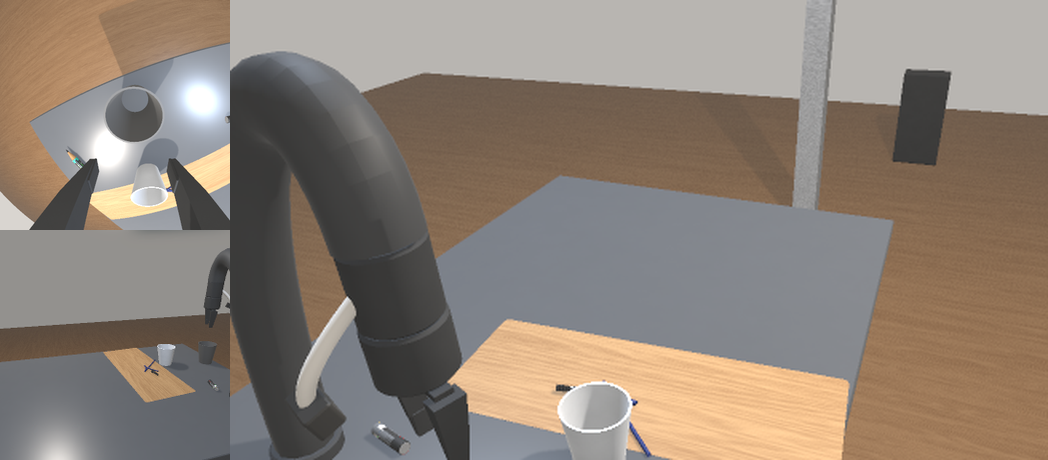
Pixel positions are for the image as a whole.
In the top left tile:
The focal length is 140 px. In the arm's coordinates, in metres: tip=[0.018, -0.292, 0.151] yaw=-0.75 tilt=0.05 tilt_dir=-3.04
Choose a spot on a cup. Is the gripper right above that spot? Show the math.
Cup: pixel (133, 114)
Going straight down, the gripper lands at: (135, 102)
Error right in the picture ≈ -0.004 m
Error up in the picture ≈ -0.024 m
Picture right, in the arm's axes = (cos(yaw), sin(yaw)) = (cos(-0.75), sin(-0.75)) = (0.732, -0.682)
Picture up, in the arm's axes = (-sin(yaw), cos(yaw)) = (0.682, 0.732)
Move = error right × picture right + error up × picture up = -0.004 × (0.732, -0.682) + (-0.024) × (0.682, 0.732) = (-0.019, -0.015) m
New position = tip + move = (0.018, -0.292) + (-0.019, -0.015) = (-0.001, -0.307) m
Length of the move = √((-0.019)² + (-0.015)²) = 0.024 m
Lined up (within 0.02 m)? 0.024 ≥ 0.02, so no
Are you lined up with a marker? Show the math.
Marker: pixel (75, 159)
Going straight down, the gripper lands at: (135, 102)
Error right in the picture ≈ -0.168 m
Error up in the picture ≈ -0.163 m
Picture right, in the arm's axes = (cos(yaw), sin(yaw)) = (cos(-0.75), sin(-0.75)) = (0.732, -0.682)
Picture up, in the arm's axes = (-sin(yaw), cos(yaw)) = (0.682, 0.732)
Move = error right × picture right + error up × picture up = -0.168 × (0.732, -0.682) + (-0.163) × (0.682, 0.732) = (-0.234, -0.005) m
New position = tip + move = (0.018, -0.292) + (-0.234, -0.005) = (-0.216, -0.297) m
Length of the move = √((-0.234)² + (-0.005)²) = 0.234 m
Lined up (within 0.02 m)? 0.234 ≥ 0.02, so no
